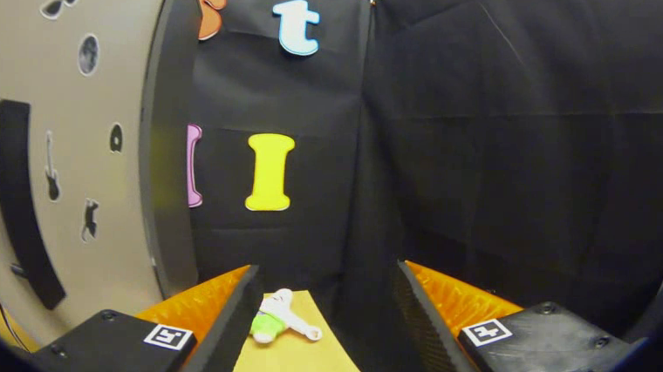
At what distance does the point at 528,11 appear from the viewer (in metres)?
0.167

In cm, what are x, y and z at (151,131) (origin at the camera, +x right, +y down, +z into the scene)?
(-11.5, -3.4, 15.0)

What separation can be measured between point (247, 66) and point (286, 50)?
64 mm

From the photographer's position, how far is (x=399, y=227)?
362mm

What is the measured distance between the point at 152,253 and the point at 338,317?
0.420m

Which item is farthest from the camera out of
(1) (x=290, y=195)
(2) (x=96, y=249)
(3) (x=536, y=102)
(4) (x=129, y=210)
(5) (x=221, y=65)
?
(1) (x=290, y=195)

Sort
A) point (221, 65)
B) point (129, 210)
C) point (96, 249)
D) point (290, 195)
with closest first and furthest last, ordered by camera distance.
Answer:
1. point (96, 249)
2. point (129, 210)
3. point (221, 65)
4. point (290, 195)

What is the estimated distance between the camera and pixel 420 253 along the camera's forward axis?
1.082 ft

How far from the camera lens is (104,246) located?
9.9 centimetres

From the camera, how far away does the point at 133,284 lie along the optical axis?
0.127 m

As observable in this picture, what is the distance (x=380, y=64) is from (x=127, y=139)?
35.6 cm

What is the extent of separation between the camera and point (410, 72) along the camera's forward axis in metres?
0.323

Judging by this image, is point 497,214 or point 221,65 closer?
point 497,214

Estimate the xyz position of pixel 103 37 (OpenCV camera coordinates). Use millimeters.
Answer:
(-103, -69, 76)

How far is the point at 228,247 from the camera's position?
38.1 cm

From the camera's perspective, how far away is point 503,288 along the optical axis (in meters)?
0.227

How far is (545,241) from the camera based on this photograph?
0.628ft

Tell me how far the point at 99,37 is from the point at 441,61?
1.055 feet

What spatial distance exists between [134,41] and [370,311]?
484mm

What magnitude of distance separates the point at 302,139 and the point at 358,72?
0.152 m

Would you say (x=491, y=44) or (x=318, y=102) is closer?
(x=491, y=44)

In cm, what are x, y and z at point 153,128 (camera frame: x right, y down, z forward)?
(-11.6, -3.8, 15.3)
